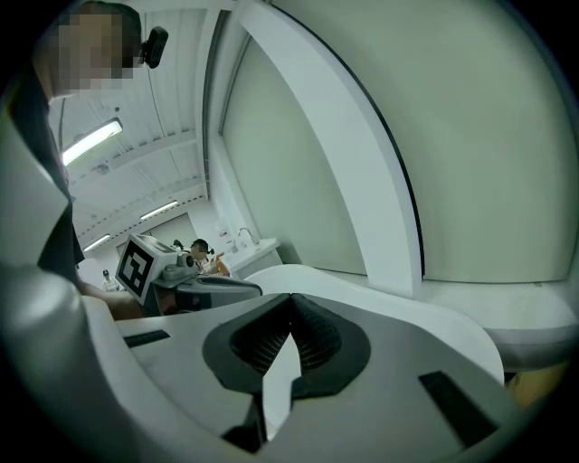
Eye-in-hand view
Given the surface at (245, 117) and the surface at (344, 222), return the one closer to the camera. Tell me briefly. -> Closer: the surface at (344, 222)
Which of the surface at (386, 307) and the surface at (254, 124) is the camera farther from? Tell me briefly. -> The surface at (254, 124) lies farther out.
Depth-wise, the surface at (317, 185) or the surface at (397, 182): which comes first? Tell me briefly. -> It's the surface at (397, 182).
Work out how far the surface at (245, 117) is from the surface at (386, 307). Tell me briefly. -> Close to 175.3 centimeters.
